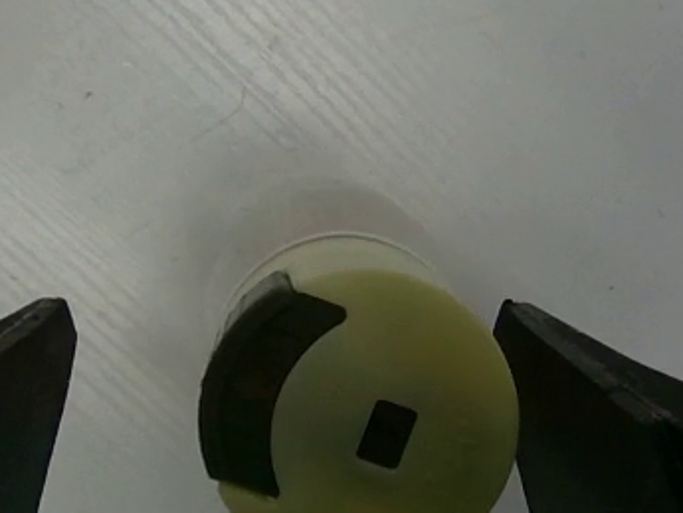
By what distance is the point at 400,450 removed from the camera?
4.48 inches

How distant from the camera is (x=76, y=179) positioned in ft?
0.682

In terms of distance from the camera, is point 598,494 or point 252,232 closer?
point 598,494

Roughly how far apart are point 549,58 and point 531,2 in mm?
16

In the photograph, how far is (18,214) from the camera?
20.8cm

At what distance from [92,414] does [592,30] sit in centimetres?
17.4

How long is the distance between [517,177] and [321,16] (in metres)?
0.069

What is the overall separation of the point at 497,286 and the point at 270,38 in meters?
0.092

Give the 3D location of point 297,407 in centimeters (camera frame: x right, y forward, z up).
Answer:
(-0.6, 11.2, -2.1)

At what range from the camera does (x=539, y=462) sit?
12.8cm

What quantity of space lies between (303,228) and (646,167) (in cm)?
9.5

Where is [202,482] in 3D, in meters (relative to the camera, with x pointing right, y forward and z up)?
(-0.039, 0.222, -0.064)

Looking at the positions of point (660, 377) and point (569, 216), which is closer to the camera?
point (660, 377)

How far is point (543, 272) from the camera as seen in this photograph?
0.725 feet

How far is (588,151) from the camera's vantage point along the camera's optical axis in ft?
0.714

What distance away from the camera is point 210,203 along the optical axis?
0.212 metres

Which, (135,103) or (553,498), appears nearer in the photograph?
(553,498)

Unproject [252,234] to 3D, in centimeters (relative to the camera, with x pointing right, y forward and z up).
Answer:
(-2.5, 21.4, 0.6)

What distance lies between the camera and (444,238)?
8.57 inches

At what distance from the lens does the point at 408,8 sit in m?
0.209

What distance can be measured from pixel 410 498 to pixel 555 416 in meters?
0.025
